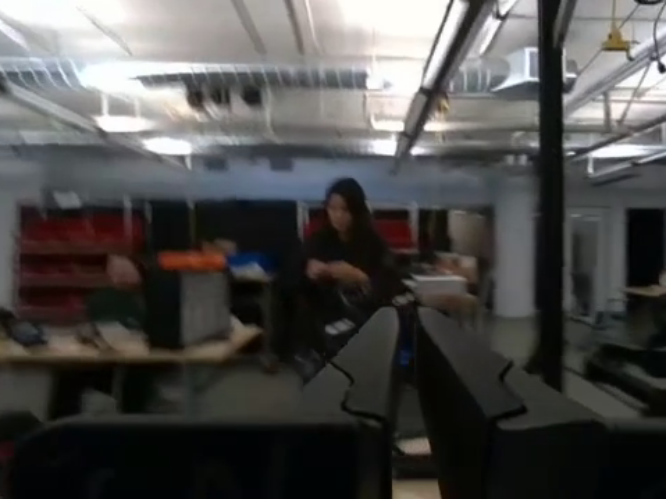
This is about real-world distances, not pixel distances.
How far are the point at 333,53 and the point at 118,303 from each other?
2373mm

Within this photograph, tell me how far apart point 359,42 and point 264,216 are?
233.7 cm

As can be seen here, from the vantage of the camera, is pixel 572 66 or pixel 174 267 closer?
pixel 174 267

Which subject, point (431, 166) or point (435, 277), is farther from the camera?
point (431, 166)

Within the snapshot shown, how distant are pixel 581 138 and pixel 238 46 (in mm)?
3676

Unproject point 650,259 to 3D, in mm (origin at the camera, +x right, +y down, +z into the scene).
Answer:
(3524, 108, 4681)

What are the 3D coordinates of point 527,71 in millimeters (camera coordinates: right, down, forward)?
(1524, -1393, 3402)

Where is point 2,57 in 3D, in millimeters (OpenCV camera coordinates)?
(-2490, -1450, 3633)

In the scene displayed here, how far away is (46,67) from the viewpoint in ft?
12.024

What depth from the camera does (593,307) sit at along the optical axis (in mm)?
4839

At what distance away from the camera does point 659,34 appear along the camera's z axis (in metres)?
3.046

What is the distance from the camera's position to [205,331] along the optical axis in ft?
8.342

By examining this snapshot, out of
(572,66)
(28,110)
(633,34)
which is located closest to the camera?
(633,34)

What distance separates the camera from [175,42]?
3.472 meters

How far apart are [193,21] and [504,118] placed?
2881 mm

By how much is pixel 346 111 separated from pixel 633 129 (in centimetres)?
290.4

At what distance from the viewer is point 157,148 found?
196.56 inches

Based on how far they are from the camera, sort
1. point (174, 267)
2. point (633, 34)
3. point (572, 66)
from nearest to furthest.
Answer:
point (174, 267) → point (633, 34) → point (572, 66)

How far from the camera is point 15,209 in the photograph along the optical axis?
498.7cm

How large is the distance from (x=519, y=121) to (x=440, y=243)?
151.5cm

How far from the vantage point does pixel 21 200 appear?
5007 millimetres

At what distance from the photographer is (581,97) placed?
153.96 inches

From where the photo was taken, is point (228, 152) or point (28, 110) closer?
point (28, 110)
